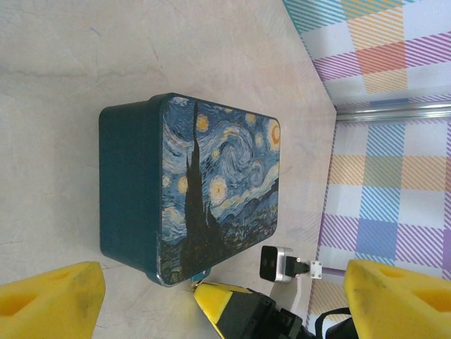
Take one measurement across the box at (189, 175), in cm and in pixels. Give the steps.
True size ≈ 12.7 cm
Opposite edges: (189, 97), (189, 277)
Size in the image = 277 − 97 = 180 px
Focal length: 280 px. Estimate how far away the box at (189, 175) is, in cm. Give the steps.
Distance = focal length × true size ÷ size in the image = 280 × 12.7 ÷ 180 = 19.8 cm
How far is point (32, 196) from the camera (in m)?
0.181
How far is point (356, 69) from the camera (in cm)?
63.2
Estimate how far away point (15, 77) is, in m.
0.171
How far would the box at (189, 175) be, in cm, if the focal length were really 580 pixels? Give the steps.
Distance = focal length × true size ÷ size in the image = 580 × 12.7 ÷ 180 = 40.9 cm
